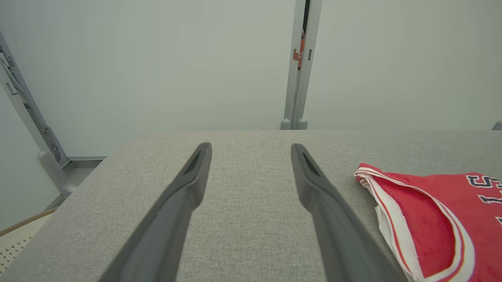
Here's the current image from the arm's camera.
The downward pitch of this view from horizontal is 32°.
